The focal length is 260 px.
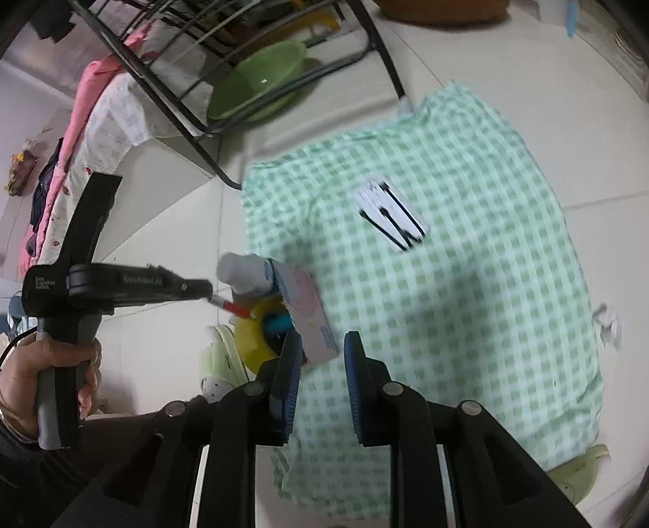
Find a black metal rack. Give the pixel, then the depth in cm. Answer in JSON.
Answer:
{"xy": [192, 132], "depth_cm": 46.1}

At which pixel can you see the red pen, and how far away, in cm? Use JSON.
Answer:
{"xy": [234, 308], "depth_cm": 33.6}

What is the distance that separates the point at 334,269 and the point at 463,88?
480 millimetres

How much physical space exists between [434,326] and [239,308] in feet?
0.92

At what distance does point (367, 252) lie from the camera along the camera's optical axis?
419 mm

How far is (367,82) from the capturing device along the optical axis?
1.758ft

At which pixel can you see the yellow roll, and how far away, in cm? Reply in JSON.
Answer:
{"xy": [251, 334], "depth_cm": 33.1}

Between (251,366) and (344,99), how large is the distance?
2.008 ft

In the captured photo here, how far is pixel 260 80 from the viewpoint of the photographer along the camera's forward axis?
694 mm

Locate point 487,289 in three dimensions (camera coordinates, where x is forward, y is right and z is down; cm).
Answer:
(32.3, 23.9, 3.4)

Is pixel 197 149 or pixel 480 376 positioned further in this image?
pixel 197 149

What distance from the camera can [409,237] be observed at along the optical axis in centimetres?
38.9

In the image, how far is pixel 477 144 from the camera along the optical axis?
37.5 centimetres

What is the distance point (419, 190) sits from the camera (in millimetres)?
408

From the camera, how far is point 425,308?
1.173 ft

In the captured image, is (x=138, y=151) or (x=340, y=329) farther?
(x=138, y=151)

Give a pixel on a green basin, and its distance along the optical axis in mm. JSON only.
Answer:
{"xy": [259, 81], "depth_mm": 697}

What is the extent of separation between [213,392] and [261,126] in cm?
67.4

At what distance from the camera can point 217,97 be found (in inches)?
24.99

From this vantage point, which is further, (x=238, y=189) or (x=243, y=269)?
(x=238, y=189)

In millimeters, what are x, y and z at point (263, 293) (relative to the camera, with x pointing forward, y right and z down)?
(347, -84, 40)

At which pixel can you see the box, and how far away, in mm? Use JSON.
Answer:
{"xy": [310, 308], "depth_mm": 390}

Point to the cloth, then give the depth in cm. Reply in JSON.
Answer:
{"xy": [474, 308], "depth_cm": 32.6}
